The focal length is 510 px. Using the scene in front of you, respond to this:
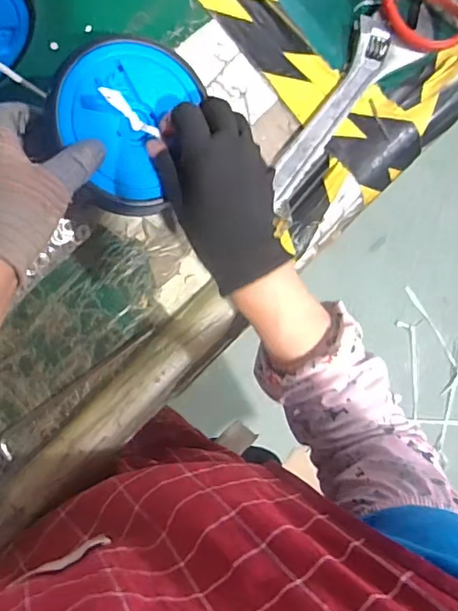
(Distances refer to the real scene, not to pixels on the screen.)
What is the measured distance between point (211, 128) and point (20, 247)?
159 mm

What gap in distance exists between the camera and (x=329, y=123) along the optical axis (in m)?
0.517

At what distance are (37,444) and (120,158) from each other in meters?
0.260

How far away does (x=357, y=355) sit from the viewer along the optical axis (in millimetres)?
406

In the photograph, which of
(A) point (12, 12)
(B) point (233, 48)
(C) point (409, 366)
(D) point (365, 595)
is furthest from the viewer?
(C) point (409, 366)

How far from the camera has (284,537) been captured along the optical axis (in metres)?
0.266

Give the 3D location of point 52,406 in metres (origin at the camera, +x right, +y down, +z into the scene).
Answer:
(-0.161, 0.094, 0.459)

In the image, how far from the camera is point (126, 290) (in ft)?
1.574

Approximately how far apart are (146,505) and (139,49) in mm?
344

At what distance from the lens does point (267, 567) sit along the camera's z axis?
0.256m

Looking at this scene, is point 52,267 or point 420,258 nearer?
point 52,267

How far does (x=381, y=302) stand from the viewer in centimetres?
127.5

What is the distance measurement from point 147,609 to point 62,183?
286mm

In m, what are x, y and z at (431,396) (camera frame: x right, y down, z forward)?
(0.497, 0.228, 1.239)

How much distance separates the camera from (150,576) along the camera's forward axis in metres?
0.272

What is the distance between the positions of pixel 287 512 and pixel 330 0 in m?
0.507

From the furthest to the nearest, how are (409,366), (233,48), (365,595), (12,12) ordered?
(409,366), (233,48), (12,12), (365,595)

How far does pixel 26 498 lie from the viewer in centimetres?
42.7

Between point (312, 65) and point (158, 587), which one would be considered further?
point (312, 65)

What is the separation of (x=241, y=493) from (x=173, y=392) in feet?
0.593

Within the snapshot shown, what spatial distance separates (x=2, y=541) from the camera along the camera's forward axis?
425 mm

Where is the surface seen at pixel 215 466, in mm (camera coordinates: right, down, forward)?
(-10, 117, 358)

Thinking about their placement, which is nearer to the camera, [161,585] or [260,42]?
[161,585]
